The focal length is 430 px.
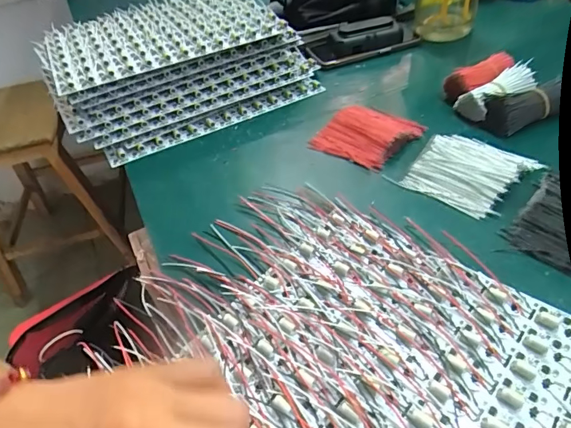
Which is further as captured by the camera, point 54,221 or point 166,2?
point 54,221

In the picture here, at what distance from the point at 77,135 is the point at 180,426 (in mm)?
412

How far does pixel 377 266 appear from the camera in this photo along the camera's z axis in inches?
13.69

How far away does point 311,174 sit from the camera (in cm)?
45.7

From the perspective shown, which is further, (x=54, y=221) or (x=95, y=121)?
(x=54, y=221)

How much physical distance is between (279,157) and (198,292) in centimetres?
19.9

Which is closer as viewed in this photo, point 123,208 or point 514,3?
point 514,3

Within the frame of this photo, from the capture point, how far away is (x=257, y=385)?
0.287m

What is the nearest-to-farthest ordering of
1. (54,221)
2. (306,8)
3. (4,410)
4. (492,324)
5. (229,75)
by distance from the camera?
(4,410), (492,324), (229,75), (306,8), (54,221)

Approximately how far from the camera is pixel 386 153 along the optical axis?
446mm

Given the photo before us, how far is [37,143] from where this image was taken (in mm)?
1011

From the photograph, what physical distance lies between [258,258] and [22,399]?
7.98 inches

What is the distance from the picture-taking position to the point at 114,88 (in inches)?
19.77

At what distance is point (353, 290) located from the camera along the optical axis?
0.333 metres

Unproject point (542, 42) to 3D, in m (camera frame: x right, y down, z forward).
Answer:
(0.382, -0.255, 0.644)

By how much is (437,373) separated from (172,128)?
40.0 cm

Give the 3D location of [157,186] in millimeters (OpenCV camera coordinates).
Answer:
(-141, -31, 479)

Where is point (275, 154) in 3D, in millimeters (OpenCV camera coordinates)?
(-12, -67, 491)

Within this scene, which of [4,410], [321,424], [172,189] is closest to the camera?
[4,410]

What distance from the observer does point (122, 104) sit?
0.512 m

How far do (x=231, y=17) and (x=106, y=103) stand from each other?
0.715 feet

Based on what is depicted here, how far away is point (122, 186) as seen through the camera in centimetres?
117.6

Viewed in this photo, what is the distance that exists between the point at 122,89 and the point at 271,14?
0.223 m
